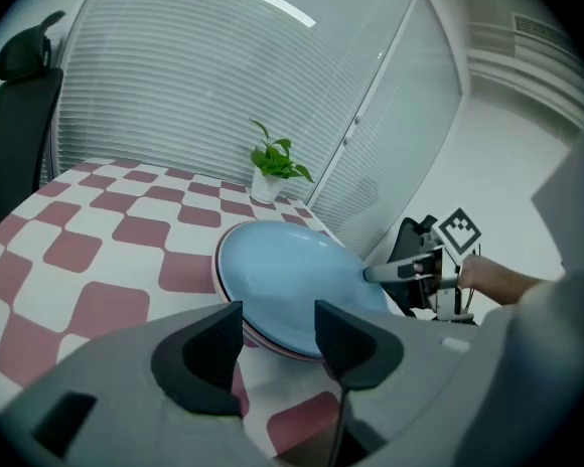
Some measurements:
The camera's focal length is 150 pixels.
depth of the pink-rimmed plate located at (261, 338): 123 mm.
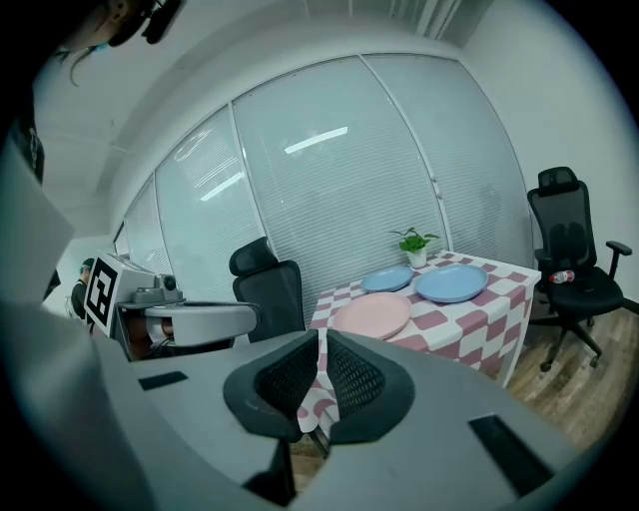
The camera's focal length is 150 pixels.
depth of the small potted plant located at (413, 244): 699 mm.
